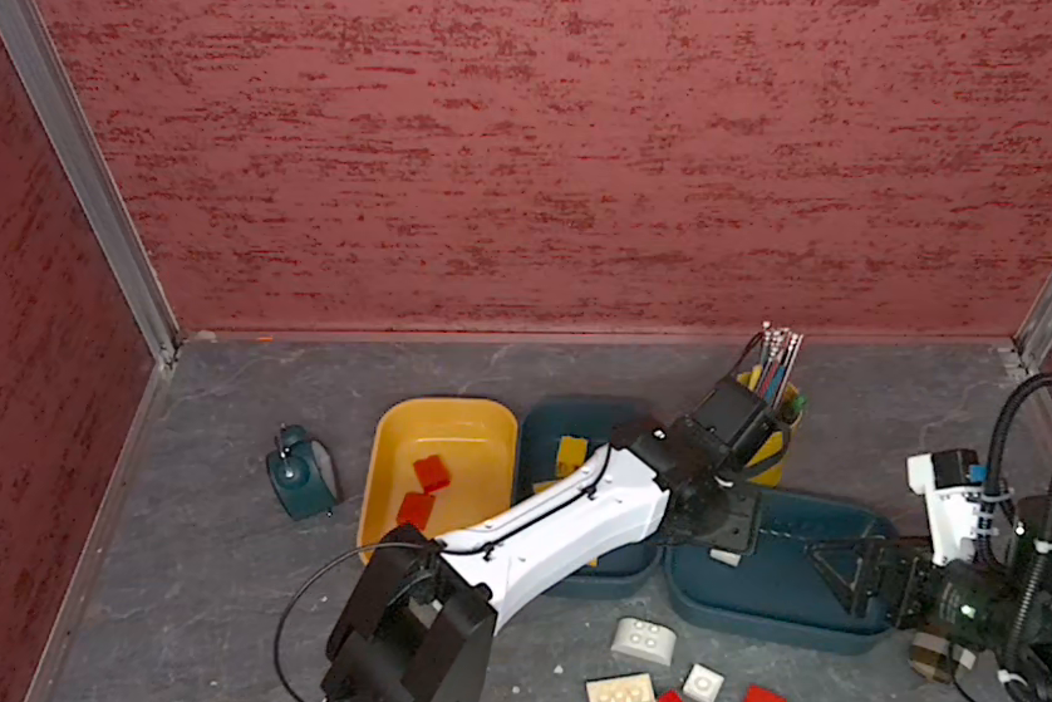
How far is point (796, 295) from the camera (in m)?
1.23
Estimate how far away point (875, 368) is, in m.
1.23
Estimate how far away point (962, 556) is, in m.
0.74
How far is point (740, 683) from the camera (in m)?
0.93
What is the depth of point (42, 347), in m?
0.99
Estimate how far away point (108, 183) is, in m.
1.09
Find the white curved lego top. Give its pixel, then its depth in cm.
(634, 636), 94.4 cm
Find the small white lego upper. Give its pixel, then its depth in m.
(701, 682), 0.927 m
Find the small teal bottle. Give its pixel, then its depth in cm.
(301, 472), 99.8 cm
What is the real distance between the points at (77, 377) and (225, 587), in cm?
31.2
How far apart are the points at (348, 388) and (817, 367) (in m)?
0.63
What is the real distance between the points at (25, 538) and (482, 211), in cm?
62.7
